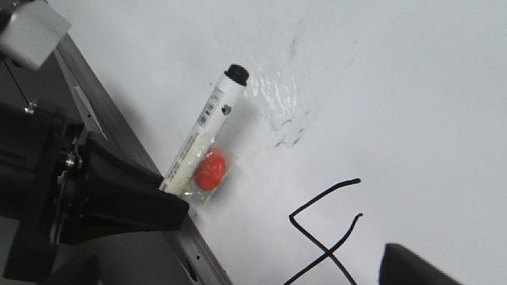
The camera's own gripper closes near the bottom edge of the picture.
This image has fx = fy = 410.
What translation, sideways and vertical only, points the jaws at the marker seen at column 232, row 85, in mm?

5 millimetres left, 30 millimetres up

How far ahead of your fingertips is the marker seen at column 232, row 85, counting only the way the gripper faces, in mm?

Roughly 152 millimetres

